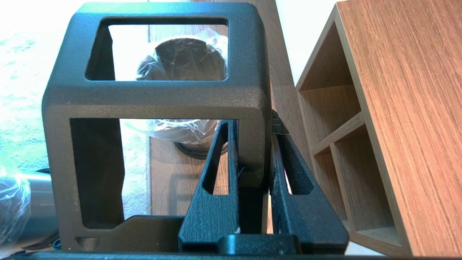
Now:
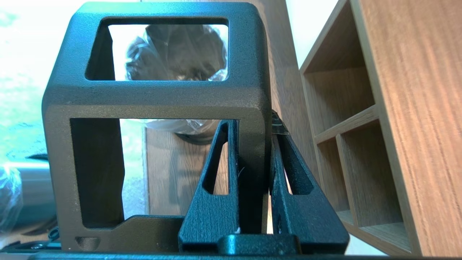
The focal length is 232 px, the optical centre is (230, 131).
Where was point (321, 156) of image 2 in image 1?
[317, 167]
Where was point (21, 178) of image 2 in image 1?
[31, 189]
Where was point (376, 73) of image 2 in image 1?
[359, 83]
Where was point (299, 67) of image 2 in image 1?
[295, 85]
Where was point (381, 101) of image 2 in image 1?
[366, 107]
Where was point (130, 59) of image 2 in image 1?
[140, 75]
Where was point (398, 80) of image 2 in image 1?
[379, 89]
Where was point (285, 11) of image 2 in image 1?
[281, 35]
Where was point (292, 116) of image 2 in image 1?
[290, 131]
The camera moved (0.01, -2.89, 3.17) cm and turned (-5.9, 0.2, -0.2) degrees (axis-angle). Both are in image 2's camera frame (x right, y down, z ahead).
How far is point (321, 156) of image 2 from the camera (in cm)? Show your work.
Same point in image 1: (317, 167)
Lens distortion: small
Without the rotation = (317, 167) rotated by (5.9, -0.2, 0.2) degrees = (315, 143)
Shift in y = 143 - 156 = -13 px
Pixels from centre = 143 - 131 = 12 px
Depth = (focal length * move down - pixels from centre * move ahead) / shift = (232 * (-2.89) - 12 * 3.17) / (-13) = (-670.48 - 38.04) / (-13) = -708.52 / (-13) = 54.5 cm
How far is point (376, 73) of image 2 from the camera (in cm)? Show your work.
Same point in image 1: (359, 83)
Lens distortion: small
Without the rotation = (359, 83) rotated by (5.9, -0.2, 0.2) degrees = (362, 58)
Shift in y = 58 - 73 = -15 px
Pixels from centre = 58 - 131 = -73 px
Depth = (focal length * move down - pixels from centre * move ahead) / shift = (232 * (-2.89) - (-73) * 3.17) / (-15) = (-670.48 - (-231.41)) / (-15) = -439.07 / (-15) = 29.3 cm
